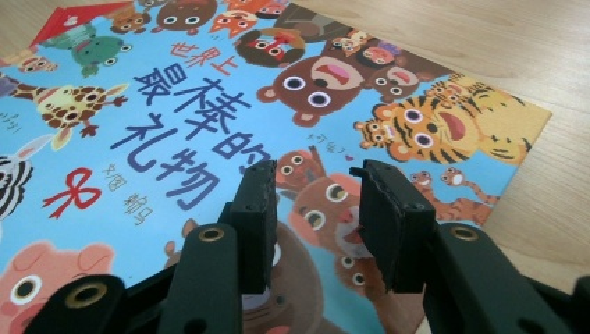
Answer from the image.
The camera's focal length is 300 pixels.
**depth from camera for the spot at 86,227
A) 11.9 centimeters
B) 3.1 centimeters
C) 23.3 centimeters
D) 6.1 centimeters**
A

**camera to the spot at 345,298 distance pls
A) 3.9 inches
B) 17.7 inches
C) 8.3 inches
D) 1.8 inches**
A

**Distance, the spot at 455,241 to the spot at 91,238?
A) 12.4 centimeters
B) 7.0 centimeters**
A

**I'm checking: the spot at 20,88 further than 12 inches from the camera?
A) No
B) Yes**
A

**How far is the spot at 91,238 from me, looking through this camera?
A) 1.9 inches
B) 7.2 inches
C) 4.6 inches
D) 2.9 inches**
C

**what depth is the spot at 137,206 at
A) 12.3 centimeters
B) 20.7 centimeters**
A

